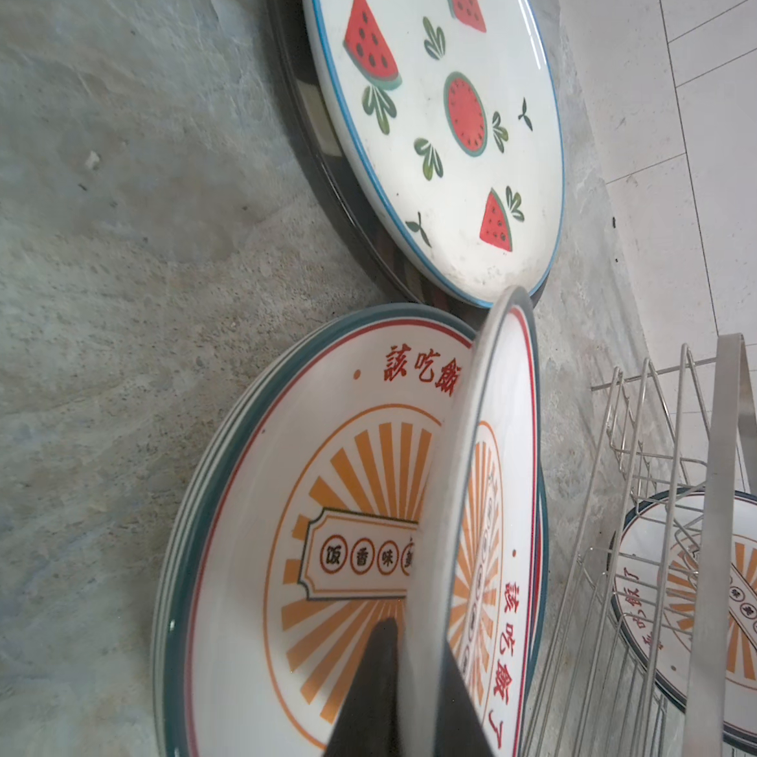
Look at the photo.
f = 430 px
pointing at the rack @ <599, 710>: required horizontal and vertical move Answer: right 6.7 inches, down 11.9 inches
How far laterally do the gripper fingers have to travel to be aligned with the plate @ <430, 54>? Answer: right 0.7 inches
The plate @ <430, 54>: how far in front of the fingers, along the direction the hand points? Answer: about 8.0 inches
Report the distance the rack lies ahead of the fingertips along the gripper's heading. Answer: about 6.1 inches
